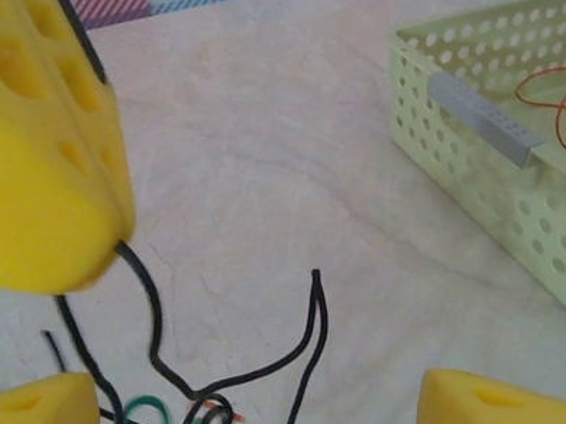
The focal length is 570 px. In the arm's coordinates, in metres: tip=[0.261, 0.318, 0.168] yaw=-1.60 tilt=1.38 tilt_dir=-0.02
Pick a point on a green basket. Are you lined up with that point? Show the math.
Green basket: at (516, 214)
Where the gripper would land if it went straight down: below the image
Offset right in the image ≈ 0.138 m
Offset up in the image ≈ 0.180 m
Image right, in the arm's axes = (cos(yaw), sin(yaw)) = (cos(-1.60), sin(-1.60)) = (-0.029, -1.000)
Image up, in the arm's axes = (-sin(yaw), cos(yaw)) = (1.000, -0.029)
Move = offset right × image right + offset up × image up = 0.138 × (-0.029, -1.000) + 0.180 × (1.000, -0.029) = (0.176, -0.143) m
New position = tip + move = (0.261, 0.318) + (0.176, -0.143) = (0.437, 0.175) m
Length of the move = √(0.176² + (-0.143)²) = 0.227 m
Lined up (within 0.02 m)? 0.227 ≥ 0.02, so no
